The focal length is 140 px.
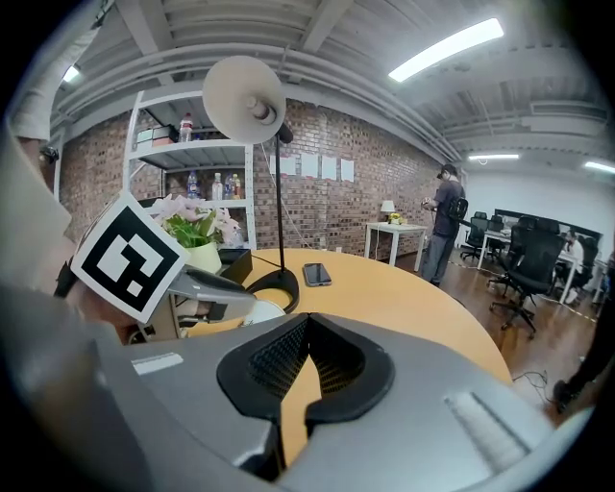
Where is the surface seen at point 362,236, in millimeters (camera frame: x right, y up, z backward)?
(805, 82, -2119)

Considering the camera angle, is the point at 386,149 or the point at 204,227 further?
the point at 386,149

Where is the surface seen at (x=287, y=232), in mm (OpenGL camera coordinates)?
(-260, 121, -1689)

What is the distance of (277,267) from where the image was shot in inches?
20.52

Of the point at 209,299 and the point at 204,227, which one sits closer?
the point at 209,299

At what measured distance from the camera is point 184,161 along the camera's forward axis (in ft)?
3.167

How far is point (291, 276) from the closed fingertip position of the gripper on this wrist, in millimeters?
313

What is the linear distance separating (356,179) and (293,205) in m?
0.967

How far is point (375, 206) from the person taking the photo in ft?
6.854

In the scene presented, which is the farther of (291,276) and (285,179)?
(285,179)

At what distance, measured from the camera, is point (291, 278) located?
1.322 feet

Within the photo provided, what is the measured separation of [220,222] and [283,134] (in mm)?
288

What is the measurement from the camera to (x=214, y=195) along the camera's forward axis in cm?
88.9

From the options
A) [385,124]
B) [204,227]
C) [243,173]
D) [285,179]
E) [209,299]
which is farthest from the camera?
[385,124]

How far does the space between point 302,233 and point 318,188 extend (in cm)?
59.0

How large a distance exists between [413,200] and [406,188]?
33.0cm

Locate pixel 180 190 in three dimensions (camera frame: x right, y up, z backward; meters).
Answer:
(-1.337, 0.532, -1.148)

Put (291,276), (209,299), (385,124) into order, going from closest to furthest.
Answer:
(209,299), (291,276), (385,124)

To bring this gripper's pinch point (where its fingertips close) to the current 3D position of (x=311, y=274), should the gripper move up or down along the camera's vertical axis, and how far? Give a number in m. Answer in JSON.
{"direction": "down", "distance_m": 0.048}

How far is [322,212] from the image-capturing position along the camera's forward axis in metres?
1.792

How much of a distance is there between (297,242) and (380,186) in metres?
1.551

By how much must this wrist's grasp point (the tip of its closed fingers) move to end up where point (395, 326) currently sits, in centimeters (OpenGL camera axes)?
(17.7, -11.4, -13.3)

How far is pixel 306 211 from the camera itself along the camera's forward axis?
1.713m

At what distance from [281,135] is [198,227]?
0.315 meters

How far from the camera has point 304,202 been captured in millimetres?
1679

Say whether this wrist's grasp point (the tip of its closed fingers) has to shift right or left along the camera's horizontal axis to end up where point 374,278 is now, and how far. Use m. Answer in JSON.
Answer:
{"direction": "right", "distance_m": 0.218}

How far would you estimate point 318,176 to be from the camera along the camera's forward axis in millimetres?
1669
